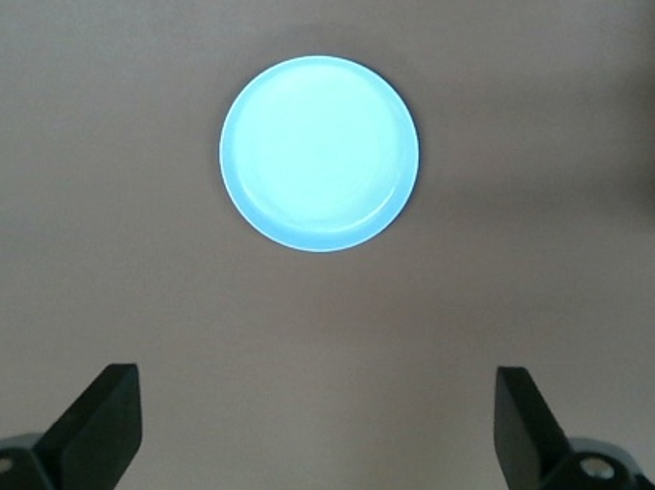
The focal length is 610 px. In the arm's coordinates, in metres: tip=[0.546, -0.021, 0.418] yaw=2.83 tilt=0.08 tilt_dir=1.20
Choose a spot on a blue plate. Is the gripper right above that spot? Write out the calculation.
Blue plate: pixel (321, 156)
Going straight down, the gripper lands at: (346, 162)
Gap right in the picture ≈ -0.024 m
Gap up in the picture ≈ 0.006 m
Picture right, in the arm's axes = (cos(yaw), sin(yaw)) = (cos(2.83), sin(2.83)) = (-0.952, 0.307)
Picture up, in the arm's axes = (-sin(yaw), cos(yaw)) = (-0.307, -0.952)
Move = gap right × picture right + gap up × picture up = -0.024 × (-0.952, 0.307) + 0.006 × (-0.307, -0.952) = (0.021, -0.013) m
New position = tip + move = (0.546, -0.021) + (0.021, -0.013) = (0.567, -0.034) m
Length of the move = √(0.021² + (-0.013)²) = 0.025 m
Lined up (within 0.02 m)? 0.025 ≥ 0.02, so no
